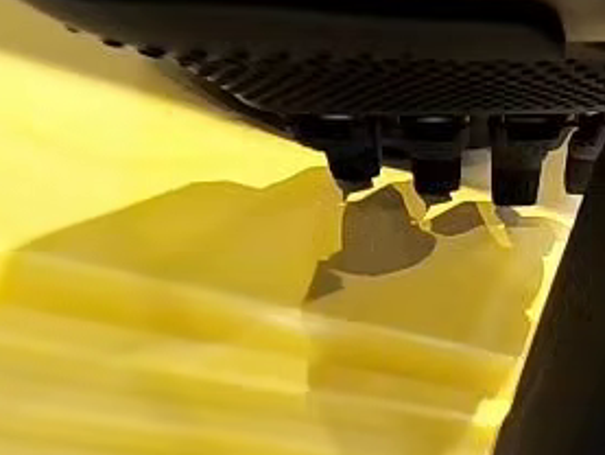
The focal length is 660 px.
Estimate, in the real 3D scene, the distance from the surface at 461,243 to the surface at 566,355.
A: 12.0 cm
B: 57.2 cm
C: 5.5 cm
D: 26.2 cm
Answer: A
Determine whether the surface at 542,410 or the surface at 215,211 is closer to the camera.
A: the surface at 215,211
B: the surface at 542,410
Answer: B
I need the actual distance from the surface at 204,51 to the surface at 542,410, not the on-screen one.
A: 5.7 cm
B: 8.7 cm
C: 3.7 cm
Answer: A
